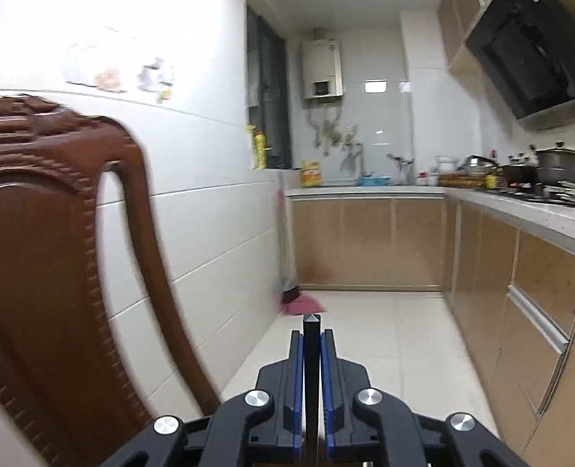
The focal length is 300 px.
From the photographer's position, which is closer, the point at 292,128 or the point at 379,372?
the point at 379,372

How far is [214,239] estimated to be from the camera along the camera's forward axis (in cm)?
124.6

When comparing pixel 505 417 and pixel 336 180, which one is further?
pixel 336 180

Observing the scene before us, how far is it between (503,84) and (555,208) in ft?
3.833

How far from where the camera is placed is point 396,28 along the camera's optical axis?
2.149 meters

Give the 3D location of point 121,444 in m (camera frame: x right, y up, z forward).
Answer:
(-0.198, -0.230, 0.238)

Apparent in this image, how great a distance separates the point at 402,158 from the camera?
2.126 meters

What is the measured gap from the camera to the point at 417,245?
2.031 metres

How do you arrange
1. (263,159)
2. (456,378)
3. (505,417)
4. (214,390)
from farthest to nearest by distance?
(263,159)
(456,378)
(505,417)
(214,390)

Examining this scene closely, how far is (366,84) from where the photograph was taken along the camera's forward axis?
236.0cm

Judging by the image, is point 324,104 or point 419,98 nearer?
point 419,98

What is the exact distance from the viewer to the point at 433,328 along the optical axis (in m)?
1.553

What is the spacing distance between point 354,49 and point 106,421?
2916 mm

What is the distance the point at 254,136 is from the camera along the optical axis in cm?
169.5

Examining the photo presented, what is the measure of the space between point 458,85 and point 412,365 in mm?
2032

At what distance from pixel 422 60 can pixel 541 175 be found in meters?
1.508

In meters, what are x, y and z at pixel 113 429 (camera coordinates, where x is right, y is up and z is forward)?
(-0.202, -0.210, 0.239)

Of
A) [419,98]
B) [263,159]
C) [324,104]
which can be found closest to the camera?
[263,159]

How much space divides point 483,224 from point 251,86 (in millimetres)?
1695

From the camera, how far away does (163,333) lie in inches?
14.61

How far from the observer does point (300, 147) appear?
2668 mm

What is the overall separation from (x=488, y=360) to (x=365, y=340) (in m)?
0.726

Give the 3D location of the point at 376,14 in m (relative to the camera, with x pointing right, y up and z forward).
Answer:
(0.709, 1.939, 2.008)
